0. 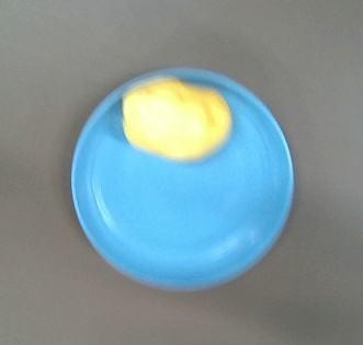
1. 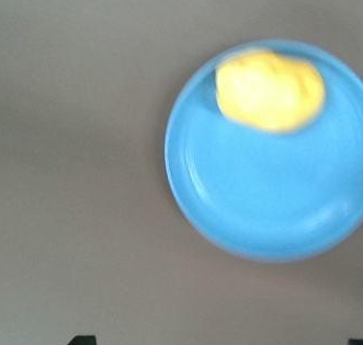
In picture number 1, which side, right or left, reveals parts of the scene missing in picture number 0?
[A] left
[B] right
A
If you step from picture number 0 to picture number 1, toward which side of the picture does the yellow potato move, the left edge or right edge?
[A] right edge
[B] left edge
A
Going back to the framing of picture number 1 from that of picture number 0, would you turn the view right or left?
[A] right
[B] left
B
